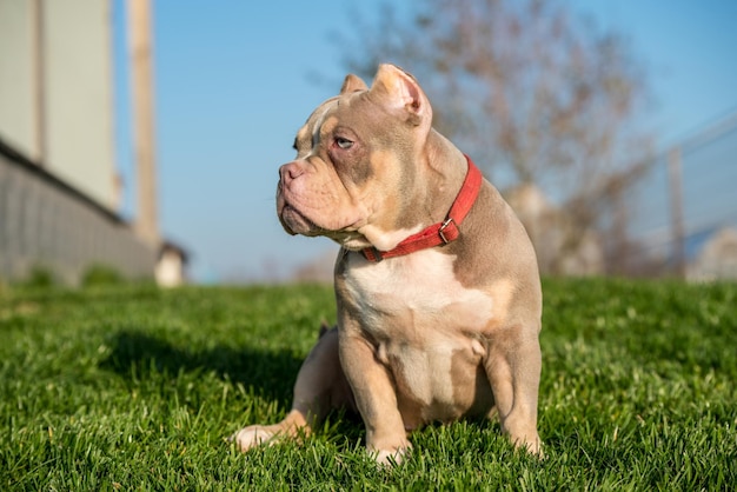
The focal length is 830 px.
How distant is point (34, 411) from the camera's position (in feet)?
10.9

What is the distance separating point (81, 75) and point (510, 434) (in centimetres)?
1369

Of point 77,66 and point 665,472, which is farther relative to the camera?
point 77,66

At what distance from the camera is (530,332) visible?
2666 mm

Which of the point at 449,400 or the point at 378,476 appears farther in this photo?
the point at 449,400

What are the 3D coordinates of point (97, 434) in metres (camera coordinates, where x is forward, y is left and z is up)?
(2.88, 0.95, -0.66)

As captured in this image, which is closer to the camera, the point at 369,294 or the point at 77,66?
the point at 369,294

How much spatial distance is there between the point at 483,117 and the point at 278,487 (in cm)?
1480

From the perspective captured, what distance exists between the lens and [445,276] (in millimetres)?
2658

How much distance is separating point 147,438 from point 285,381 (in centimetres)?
98

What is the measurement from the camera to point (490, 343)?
2.67 m

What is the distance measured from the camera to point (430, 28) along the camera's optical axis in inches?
663

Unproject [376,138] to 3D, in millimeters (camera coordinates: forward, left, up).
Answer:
(2631, -24, 343)

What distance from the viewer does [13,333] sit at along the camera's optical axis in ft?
17.4

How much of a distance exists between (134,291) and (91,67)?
293 inches

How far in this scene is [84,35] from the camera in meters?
14.8

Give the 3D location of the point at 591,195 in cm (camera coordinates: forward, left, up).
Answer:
(1605, -434, 97)

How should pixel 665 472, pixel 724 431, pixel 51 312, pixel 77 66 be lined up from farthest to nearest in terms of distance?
pixel 77 66 > pixel 51 312 > pixel 724 431 > pixel 665 472

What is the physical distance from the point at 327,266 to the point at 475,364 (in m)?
21.3

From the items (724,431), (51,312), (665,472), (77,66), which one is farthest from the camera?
(77,66)

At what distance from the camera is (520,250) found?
107 inches

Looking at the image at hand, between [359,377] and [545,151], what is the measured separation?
14.2 metres

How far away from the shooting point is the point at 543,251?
1642 centimetres
